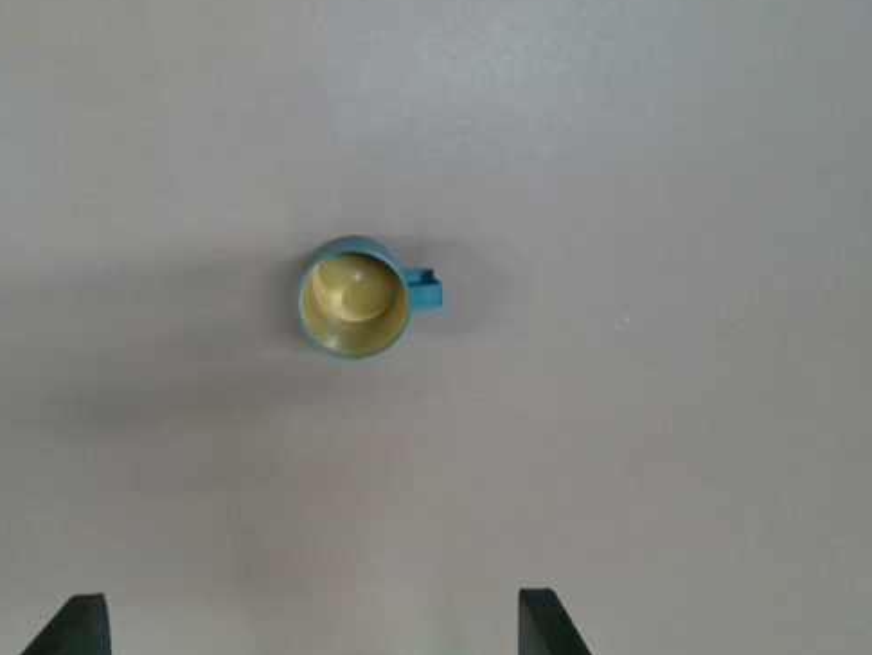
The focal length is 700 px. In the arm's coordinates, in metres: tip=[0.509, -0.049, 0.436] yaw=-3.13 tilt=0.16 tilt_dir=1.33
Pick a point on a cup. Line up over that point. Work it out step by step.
Cup: at (358, 297)
Spot straight below the gripper: (362, 282)
Offset right in the picture ≈ -0.003 m
Offset up in the picture ≈ -0.013 m
Picture right, in the arm's axes = (cos(yaw), sin(yaw)) = (cos(-3.13), sin(-3.13)) = (-1.000, -0.012)
Picture up, in the arm's axes = (-sin(yaw), cos(yaw)) = (0.012, -1.000)
Move = offset right × picture right + offset up × picture up = -0.003 × (-1.000, -0.012) + (-0.013) × (0.012, -1.000) = (0.003, 0.013) m
New position = tip + move = (0.509, -0.049) + (0.003, 0.013) = (0.512, -0.036) m
Distance to move = √(0.003² + 0.013²) = 0.013 m
Lined up to begin with (within 0.02 m)? 0.013 < 0.02, so yes
